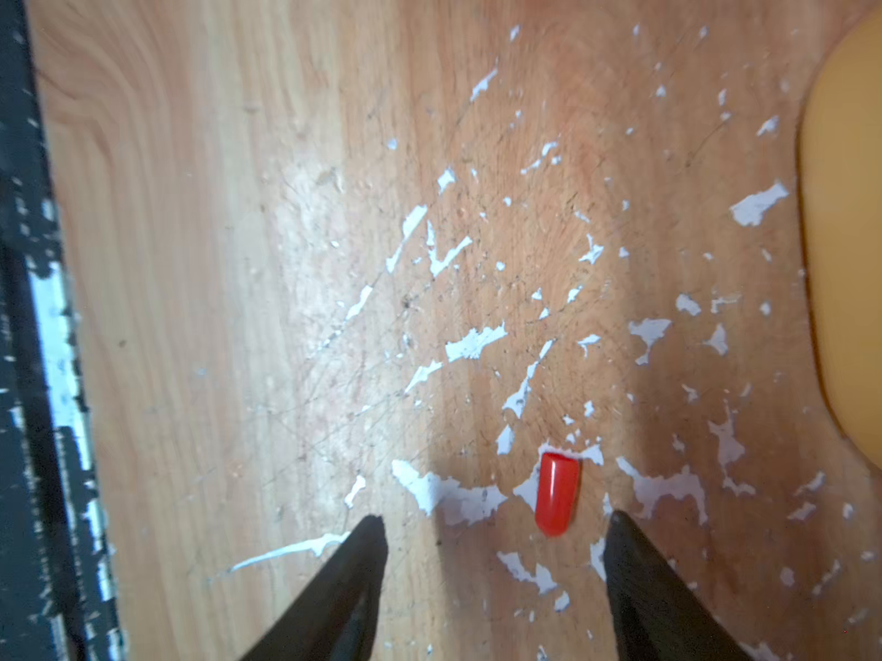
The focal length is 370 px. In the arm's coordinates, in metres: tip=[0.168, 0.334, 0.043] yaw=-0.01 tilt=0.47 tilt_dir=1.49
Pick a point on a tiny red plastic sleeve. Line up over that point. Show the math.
Tiny red plastic sleeve: pixel (557, 493)
Where the gripper would land: (494, 482)
Offset right in the image ~ 0.021 m
Offset up in the image ~ -0.003 m
Image right, in the arm's axes = (cos(yaw), sin(yaw)) = (cos(-0.01), sin(-0.01)) = (1.000, -0.010)
Image up, in the arm's axes = (-sin(yaw), cos(yaw)) = (0.010, 1.000)
Move = offset right * image right + offset up * image up = 0.021 * (1.000, -0.010) + (-0.003) * (0.010, 1.000) = (0.021, -0.003) m
Target = tip + move = (0.168, 0.334) + (0.021, -0.003) = (0.189, 0.331) m
Distance to move = sqrt(0.021**2 + (-0.003)**2) = 0.021 m
Lined up before the move (within 0.02 m)? 0.021 >= 0.02, so no
